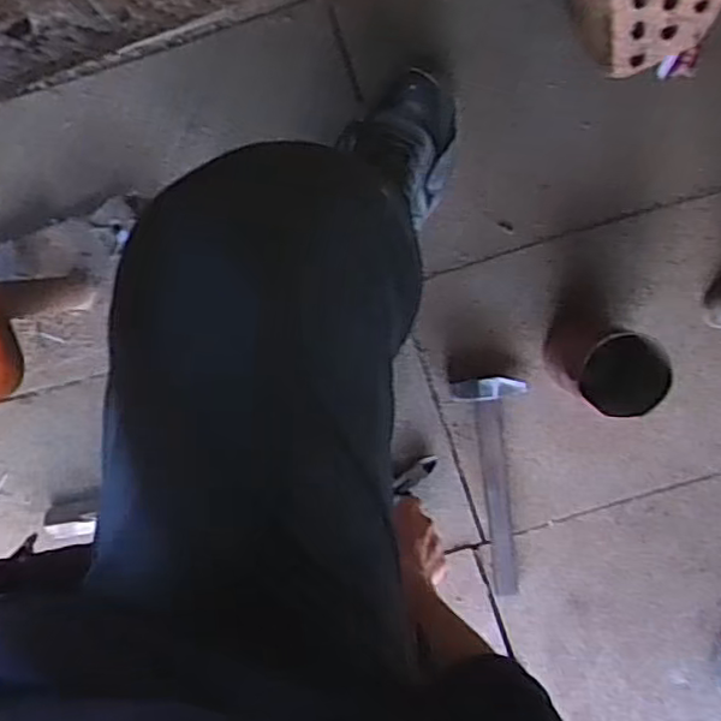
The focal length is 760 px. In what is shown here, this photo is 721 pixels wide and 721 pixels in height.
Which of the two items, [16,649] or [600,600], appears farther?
[600,600]

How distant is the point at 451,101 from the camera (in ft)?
2.42

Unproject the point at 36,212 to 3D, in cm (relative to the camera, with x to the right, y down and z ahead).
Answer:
(-32.9, -15.1, 77.4)

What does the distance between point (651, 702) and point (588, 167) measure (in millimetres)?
601

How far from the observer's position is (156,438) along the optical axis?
35.6 cm

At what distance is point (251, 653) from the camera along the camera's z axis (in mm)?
359

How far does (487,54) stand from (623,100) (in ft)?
0.46

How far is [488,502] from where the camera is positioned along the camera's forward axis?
2.693ft

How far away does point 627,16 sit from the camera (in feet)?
2.17

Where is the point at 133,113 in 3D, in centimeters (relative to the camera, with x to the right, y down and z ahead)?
(-23.0, -25.1, 77.4)

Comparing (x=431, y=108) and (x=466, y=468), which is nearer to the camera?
(x=431, y=108)

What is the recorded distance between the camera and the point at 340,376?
0.34 meters

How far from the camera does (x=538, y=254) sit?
781 millimetres

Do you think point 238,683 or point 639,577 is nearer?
point 238,683

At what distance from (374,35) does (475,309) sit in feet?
0.95

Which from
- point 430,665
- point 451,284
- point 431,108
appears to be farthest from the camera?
point 451,284

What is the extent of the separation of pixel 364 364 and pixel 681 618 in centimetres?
69.2

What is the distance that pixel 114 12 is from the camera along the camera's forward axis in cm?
37.5

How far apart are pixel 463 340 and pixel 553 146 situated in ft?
0.71

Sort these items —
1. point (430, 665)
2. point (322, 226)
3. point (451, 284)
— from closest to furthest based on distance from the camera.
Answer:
point (322, 226)
point (430, 665)
point (451, 284)

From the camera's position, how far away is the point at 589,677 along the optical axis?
0.86 metres

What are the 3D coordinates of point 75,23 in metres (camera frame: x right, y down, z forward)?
(-0.139, -0.164, 0.370)

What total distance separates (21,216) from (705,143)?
705mm
